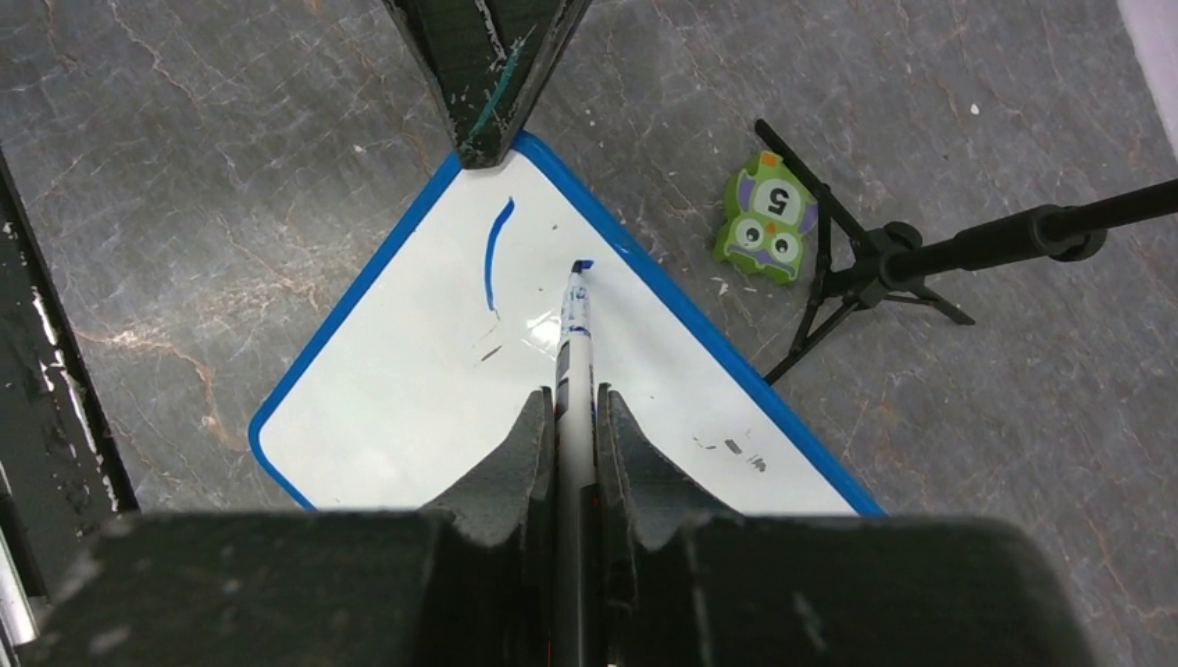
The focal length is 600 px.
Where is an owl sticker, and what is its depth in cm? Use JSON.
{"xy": [771, 207], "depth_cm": 35.0}
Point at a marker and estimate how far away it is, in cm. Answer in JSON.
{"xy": [570, 464], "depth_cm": 10.1}
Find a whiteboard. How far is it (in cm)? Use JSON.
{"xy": [391, 409], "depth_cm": 24.1}
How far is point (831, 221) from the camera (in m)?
0.344
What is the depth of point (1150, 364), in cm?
41.8
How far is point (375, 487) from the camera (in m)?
0.261
